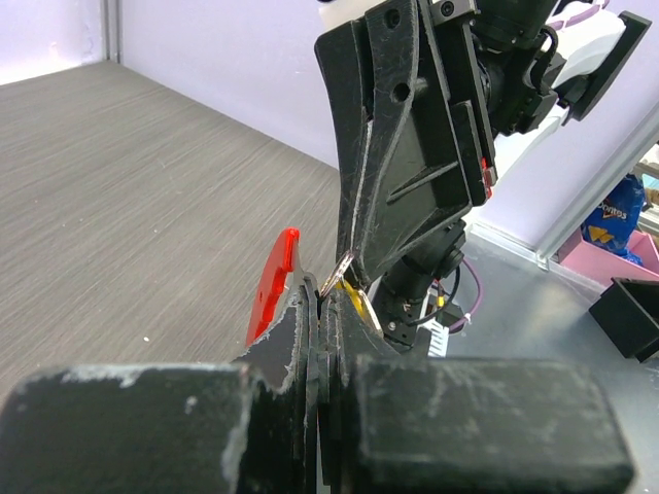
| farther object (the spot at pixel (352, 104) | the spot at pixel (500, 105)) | the spot at pixel (500, 105) |
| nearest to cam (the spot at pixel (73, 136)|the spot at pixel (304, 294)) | the spot at pixel (304, 294) |
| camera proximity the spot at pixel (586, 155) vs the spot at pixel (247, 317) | the spot at pixel (247, 317) |
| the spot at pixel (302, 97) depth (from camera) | 79.7 cm |
